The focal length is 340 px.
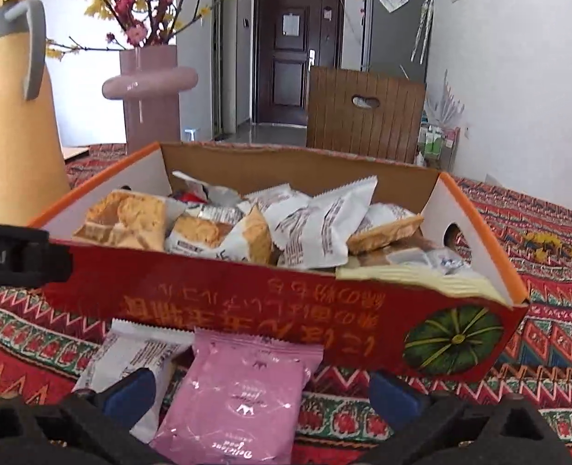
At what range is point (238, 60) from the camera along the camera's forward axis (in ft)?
11.990

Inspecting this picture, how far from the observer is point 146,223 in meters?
0.199

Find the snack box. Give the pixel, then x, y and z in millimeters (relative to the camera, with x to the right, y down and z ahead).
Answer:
(309, 318), at (12, 45, 175)

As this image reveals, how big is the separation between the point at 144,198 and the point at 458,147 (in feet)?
6.461

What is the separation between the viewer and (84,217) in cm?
25.2

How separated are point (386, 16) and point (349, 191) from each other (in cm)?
299.1

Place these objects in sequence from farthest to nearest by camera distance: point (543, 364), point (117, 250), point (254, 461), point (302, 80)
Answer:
1. point (302, 80)
2. point (543, 364)
3. point (117, 250)
4. point (254, 461)

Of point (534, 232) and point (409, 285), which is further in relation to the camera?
point (534, 232)

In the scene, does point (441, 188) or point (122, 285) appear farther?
point (441, 188)

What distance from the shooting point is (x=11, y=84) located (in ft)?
0.864

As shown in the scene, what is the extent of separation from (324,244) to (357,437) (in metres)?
0.110

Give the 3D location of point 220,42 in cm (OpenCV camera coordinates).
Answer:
(-65.6, -209.0, 326.6)

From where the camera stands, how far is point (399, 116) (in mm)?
1068

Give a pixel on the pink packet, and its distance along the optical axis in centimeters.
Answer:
(244, 406), 14.6 centimeters

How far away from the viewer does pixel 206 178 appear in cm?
39.3

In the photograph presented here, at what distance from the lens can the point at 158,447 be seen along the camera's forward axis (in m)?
0.125

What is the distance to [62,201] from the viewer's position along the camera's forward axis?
0.749ft

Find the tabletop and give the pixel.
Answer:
(562, 373)

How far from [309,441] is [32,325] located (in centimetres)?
21.6

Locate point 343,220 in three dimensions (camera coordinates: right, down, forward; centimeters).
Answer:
(3.5, -0.7, 20.8)
